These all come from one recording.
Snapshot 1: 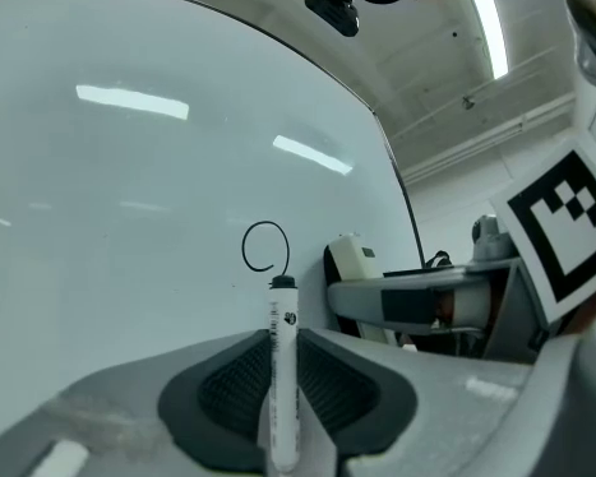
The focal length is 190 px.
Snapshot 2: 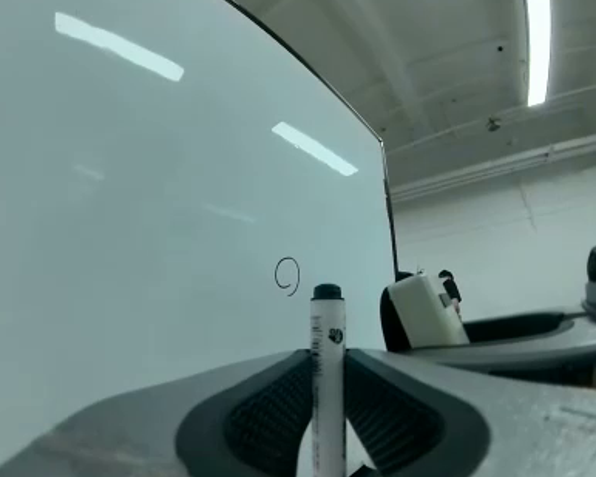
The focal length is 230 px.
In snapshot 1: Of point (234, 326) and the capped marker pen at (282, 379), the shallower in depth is the capped marker pen at (282, 379).
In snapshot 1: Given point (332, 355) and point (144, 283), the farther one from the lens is point (144, 283).
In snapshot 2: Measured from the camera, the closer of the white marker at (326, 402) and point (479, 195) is the white marker at (326, 402).
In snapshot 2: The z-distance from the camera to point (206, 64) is 0.303 m.
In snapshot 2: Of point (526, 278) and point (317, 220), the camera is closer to point (317, 220).
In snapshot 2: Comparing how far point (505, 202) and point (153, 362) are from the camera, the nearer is point (153, 362).
